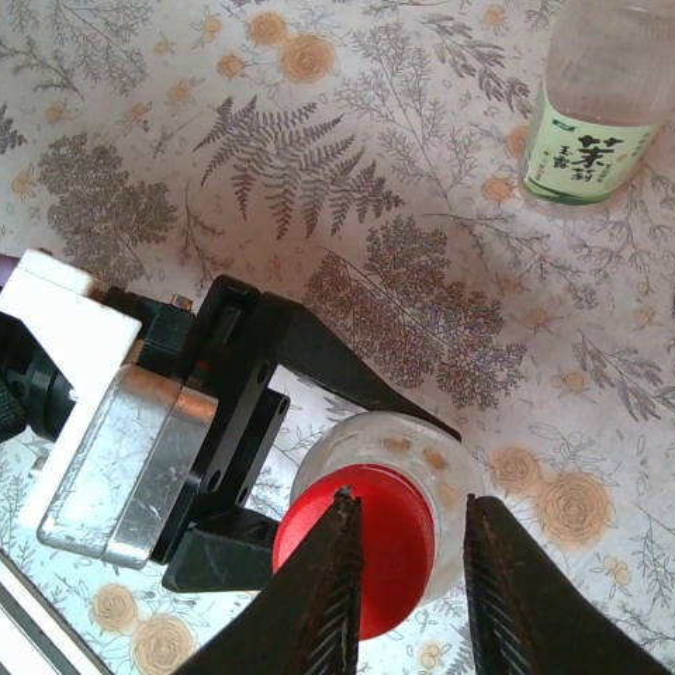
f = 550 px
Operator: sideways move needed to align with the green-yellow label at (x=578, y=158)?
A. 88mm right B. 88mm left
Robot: A
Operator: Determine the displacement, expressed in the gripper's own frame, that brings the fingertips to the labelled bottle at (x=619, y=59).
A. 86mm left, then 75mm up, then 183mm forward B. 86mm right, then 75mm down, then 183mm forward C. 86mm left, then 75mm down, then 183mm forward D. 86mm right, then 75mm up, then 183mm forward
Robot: D
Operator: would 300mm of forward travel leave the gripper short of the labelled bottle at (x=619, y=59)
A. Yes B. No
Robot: B
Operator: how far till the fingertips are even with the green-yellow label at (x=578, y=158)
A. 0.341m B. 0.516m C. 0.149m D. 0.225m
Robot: D
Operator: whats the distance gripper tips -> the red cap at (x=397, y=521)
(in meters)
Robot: 0.004m
